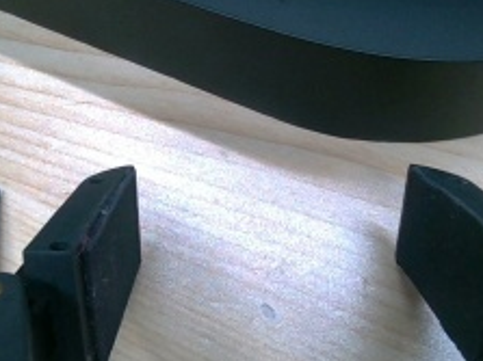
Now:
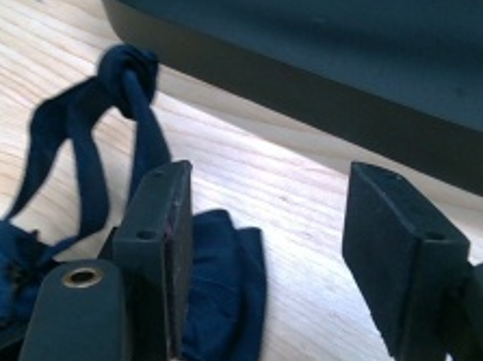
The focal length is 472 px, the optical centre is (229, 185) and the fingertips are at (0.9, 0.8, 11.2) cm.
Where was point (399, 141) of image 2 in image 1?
[209, 64]
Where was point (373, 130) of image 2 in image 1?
[168, 48]
